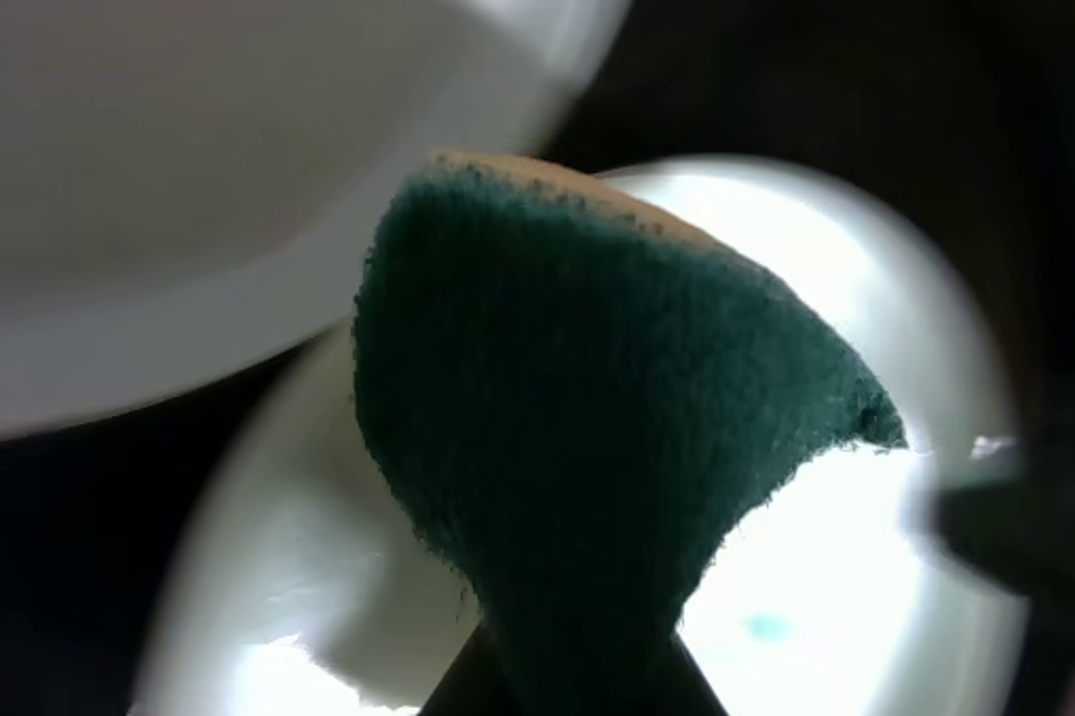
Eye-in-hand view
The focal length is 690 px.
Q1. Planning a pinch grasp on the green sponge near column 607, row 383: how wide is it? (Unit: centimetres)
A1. Approximately 4.9cm.

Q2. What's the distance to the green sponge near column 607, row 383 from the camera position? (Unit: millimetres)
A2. Approximately 68mm.

